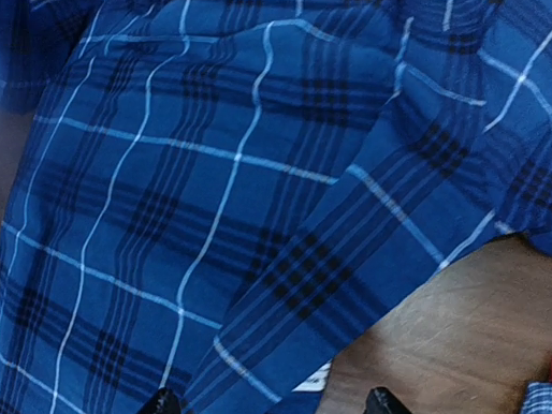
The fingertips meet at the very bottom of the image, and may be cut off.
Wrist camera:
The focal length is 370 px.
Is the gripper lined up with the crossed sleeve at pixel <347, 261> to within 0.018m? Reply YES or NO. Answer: NO.
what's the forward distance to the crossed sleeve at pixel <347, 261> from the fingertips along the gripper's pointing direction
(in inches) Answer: 4.2in along the approach axis.
